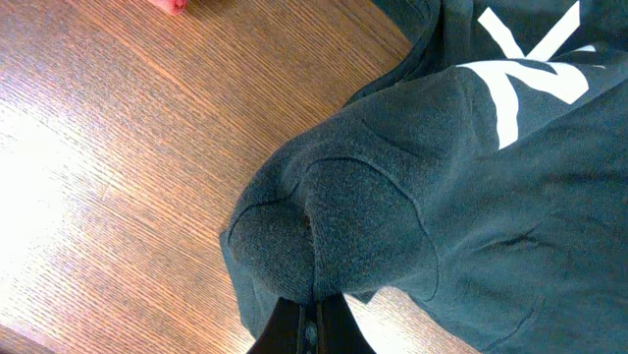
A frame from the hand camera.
Weighing point x=289, y=300 against point x=514, y=38 for camera distance, the nearer is point x=289, y=300.
From the viewpoint of this photo, point x=261, y=100 is 8.5 in away.
The straight-line distance between point x=260, y=19 and point x=514, y=38 is 7.0 in.
The straight-line distance between point x=261, y=100 and point x=519, y=272 is 9.2 in.
